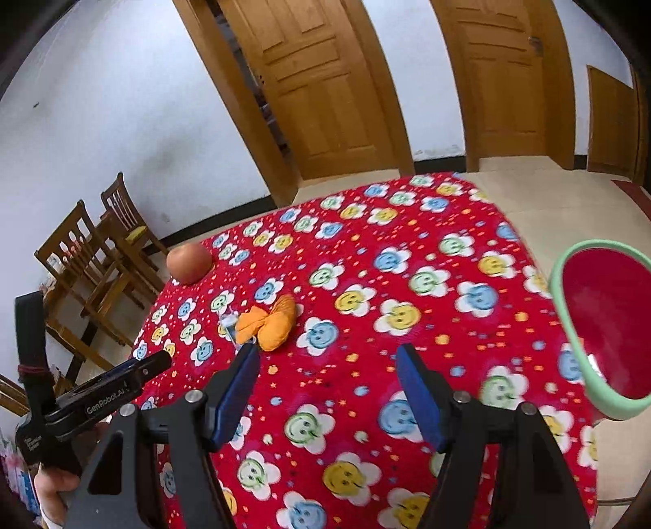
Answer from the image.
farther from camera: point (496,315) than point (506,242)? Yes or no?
no
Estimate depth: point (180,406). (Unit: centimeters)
It's 6.5 centimeters away.
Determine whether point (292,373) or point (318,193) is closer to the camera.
The closer one is point (292,373).
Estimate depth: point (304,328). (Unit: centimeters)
Approximately 23.2 centimeters.
